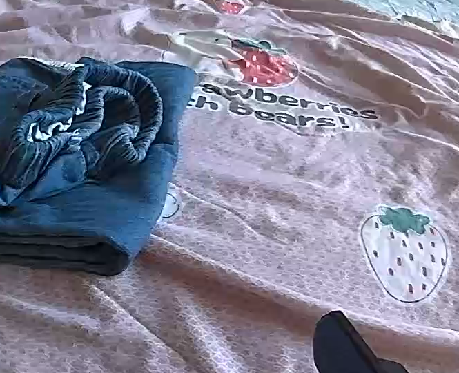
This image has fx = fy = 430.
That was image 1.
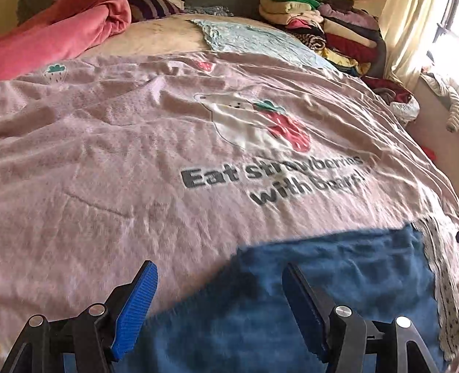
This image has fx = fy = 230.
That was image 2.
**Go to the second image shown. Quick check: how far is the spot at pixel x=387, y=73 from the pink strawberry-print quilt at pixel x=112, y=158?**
Roughly 1950 millimeters.

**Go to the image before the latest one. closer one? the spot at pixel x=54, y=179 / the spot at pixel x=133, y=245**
Should be the spot at pixel x=133, y=245.

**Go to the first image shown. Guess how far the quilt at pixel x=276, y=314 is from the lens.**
It's about 196 millimeters away.

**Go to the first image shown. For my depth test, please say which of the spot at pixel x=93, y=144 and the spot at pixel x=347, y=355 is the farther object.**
The spot at pixel x=93, y=144, I'd say.

